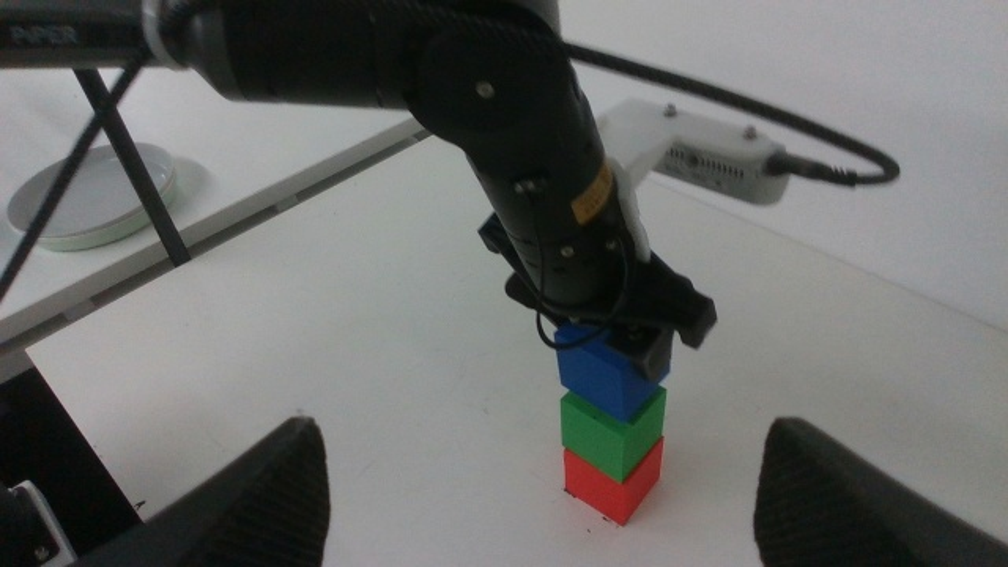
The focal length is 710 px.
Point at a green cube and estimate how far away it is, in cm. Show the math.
Location: (610, 441)
Edges: (563, 439), (661, 434)
Apparent size = sqrt((661 - 563)^2 + (439 - 434)^2) = 98 px
True size: about 6.5 cm
Depth = focal length * true size / apparent size = 710 * 6.5 / 98 = 47.1 cm
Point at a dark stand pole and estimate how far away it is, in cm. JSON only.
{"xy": [137, 167], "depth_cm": 66.9}
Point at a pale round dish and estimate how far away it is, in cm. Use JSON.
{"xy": [100, 214], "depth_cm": 80.1}
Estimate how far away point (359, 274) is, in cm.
72.9
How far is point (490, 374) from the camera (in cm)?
62.1
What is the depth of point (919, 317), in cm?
65.3
